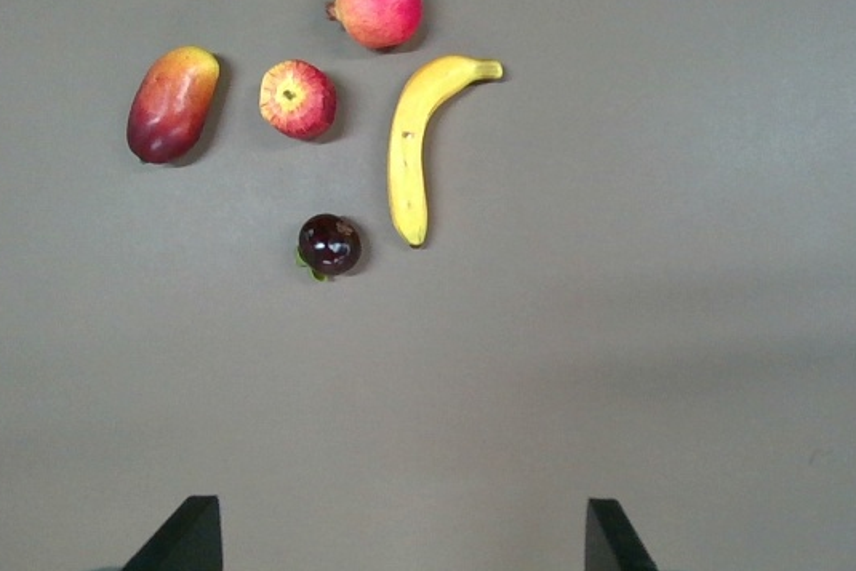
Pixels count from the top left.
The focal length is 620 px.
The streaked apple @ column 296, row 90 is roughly 7 cm across.
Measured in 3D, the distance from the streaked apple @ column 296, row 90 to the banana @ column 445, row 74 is 14 cm.
